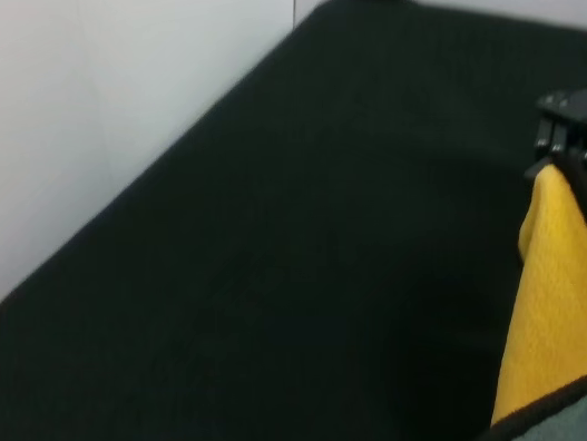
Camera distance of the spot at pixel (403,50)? 689 mm
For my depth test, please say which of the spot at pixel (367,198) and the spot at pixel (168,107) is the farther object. the spot at pixel (168,107)
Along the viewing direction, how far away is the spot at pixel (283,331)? 399 mm
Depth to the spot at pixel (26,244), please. 473 mm
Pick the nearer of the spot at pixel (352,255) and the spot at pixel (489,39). the spot at pixel (352,255)
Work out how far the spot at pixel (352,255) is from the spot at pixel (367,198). 64 mm
